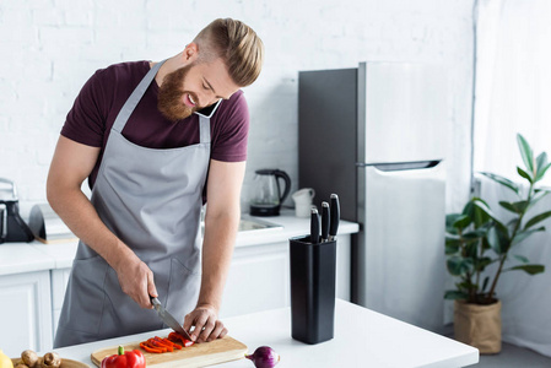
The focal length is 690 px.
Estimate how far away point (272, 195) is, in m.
3.59
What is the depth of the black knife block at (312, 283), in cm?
161.5
